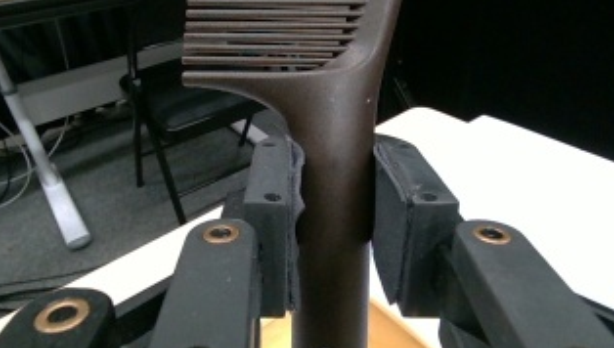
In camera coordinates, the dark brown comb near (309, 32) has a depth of 10 centimetres.
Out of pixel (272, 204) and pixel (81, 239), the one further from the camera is pixel (81, 239).
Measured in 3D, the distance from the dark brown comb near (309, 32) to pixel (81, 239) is 140 centimetres.
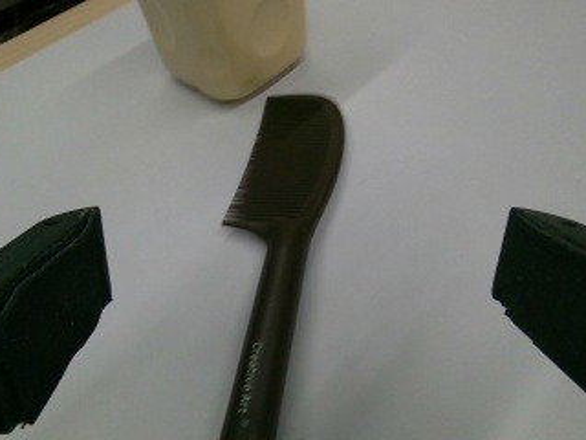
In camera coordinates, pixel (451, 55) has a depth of 26 centimetres.
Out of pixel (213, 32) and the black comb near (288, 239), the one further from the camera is pixel (213, 32).
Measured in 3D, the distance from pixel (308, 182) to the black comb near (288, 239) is 4 centimetres.
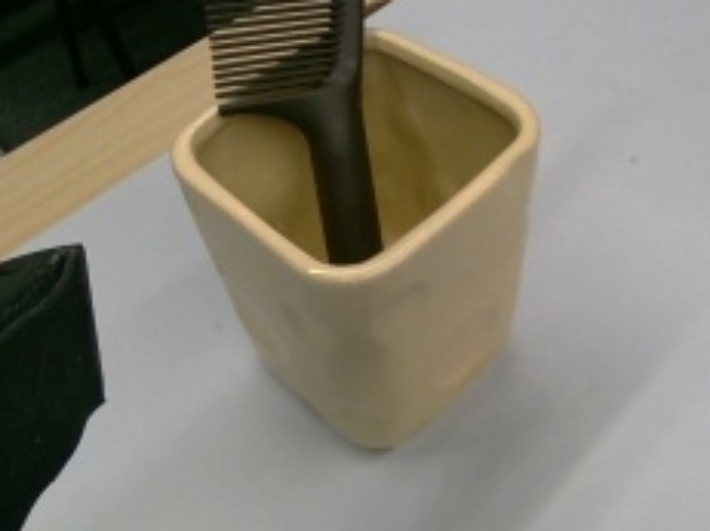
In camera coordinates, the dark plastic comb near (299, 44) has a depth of 19 centimetres.
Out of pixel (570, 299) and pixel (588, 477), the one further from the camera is pixel (570, 299).
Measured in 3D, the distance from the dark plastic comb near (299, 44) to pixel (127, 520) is 17 centimetres.
